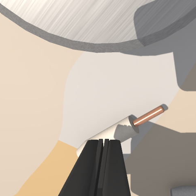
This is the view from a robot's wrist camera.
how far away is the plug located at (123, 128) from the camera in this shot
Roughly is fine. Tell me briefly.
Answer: Somewhere near 4 inches.
